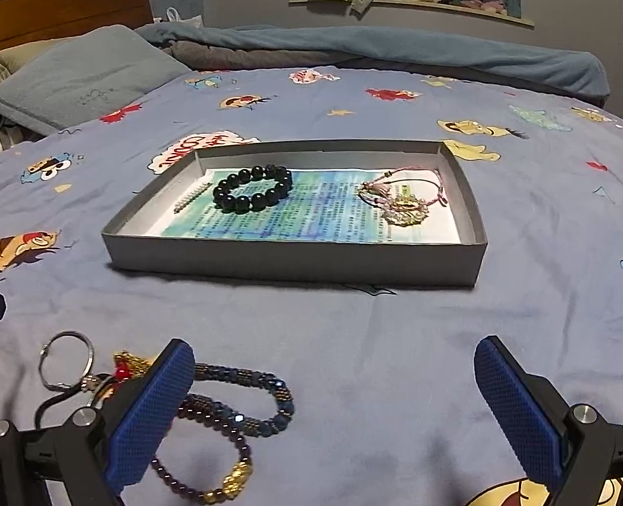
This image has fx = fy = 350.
**Question:** From where this photo was taken, how far away is the point at x=317, y=342, in cm? Round it.
**Answer:** 19 cm.

**Question:** The point at x=363, y=46 — depth, in cm? Round it.
**Answer:** 103 cm.

**Question:** Camera-to-point at x=186, y=222 range, in cm? Round it.
**Answer:** 32 cm.

**Question:** Which one is closer to the lens, the point at x=533, y=105 or the point at x=474, y=332, in this image?
**Answer:** The point at x=474, y=332.

**Question:** I'd like the distance from the camera to the point at x=187, y=381. [cm] Round it.
**Answer:** 10 cm.

